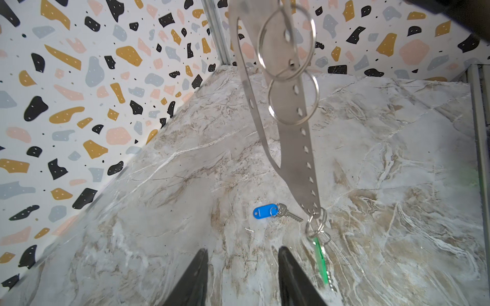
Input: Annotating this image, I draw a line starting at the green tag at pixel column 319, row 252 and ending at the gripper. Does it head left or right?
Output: Left
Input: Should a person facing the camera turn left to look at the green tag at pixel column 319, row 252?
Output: Yes
